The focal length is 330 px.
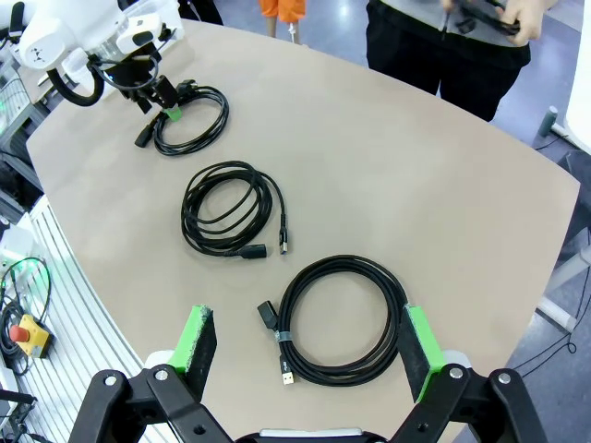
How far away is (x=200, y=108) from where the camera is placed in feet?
1.946

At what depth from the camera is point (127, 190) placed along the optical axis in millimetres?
540

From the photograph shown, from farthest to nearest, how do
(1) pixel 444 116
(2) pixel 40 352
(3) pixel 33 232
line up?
1. (3) pixel 33 232
2. (2) pixel 40 352
3. (1) pixel 444 116

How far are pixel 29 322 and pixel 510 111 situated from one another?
2.206m

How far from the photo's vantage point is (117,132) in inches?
24.65

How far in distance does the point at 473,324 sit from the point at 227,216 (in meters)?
0.355

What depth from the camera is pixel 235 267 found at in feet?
1.421

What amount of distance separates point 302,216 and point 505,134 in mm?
346

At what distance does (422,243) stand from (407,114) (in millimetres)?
219

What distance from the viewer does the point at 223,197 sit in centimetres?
48.6

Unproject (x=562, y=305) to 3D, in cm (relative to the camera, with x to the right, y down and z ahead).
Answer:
(109.7, 30.8, 103.3)

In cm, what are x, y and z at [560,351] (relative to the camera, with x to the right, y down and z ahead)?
(105.5, 48.3, 96.2)

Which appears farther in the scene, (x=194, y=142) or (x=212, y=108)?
(x=212, y=108)

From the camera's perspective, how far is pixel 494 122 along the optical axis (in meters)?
1.490

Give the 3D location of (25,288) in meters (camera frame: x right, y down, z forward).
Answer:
(-0.749, 0.162, 0.696)

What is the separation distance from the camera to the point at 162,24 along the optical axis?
1.479 feet

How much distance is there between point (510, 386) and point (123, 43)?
0.565 metres

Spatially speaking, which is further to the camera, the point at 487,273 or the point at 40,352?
the point at 40,352

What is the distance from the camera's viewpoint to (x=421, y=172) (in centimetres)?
43.9

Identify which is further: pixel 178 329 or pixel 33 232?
pixel 33 232

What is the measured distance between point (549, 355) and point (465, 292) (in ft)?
3.562

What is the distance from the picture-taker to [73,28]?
0.338 metres

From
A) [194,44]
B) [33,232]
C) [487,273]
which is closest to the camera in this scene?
[487,273]
